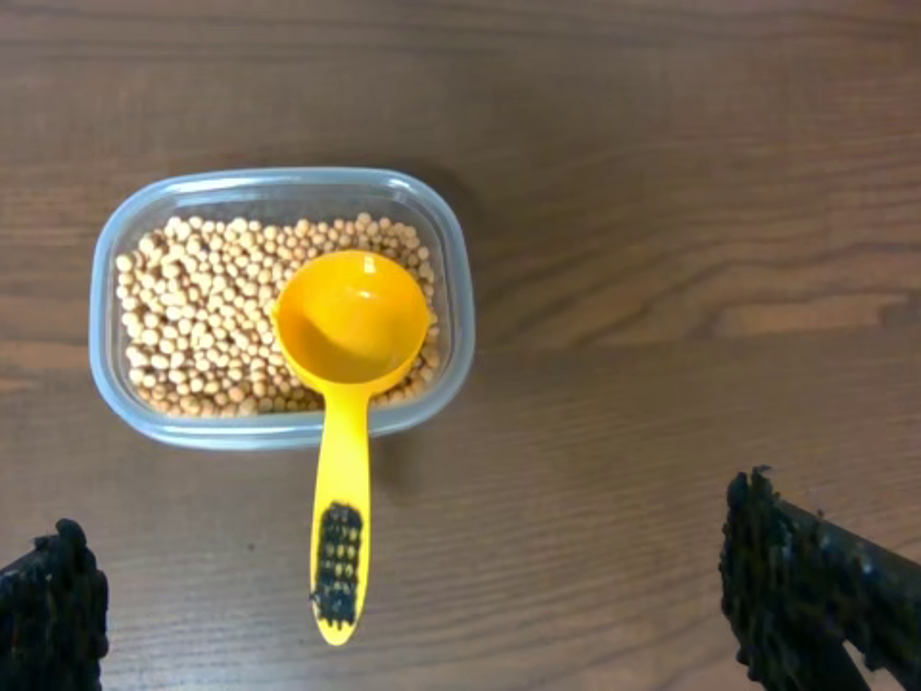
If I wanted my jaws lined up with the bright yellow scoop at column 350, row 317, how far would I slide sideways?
Left 1.8 centimetres
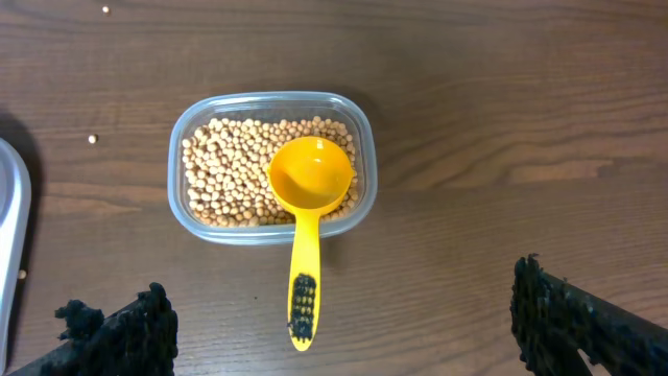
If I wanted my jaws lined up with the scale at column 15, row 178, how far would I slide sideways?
Left 28.0 centimetres
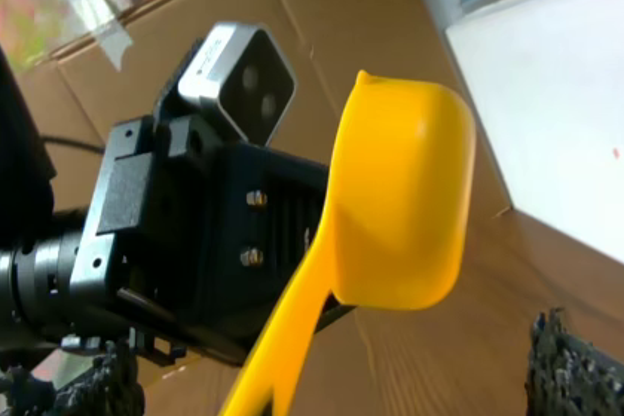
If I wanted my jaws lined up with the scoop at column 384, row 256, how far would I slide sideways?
Right 1.7 centimetres
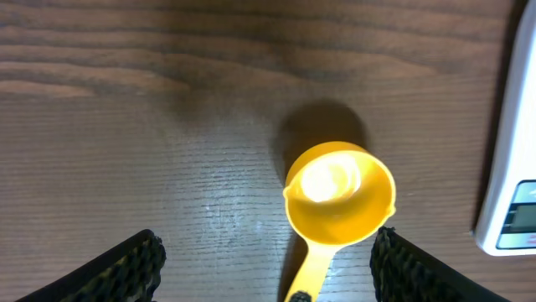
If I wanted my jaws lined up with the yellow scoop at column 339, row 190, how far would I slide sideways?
Right 4.8 centimetres
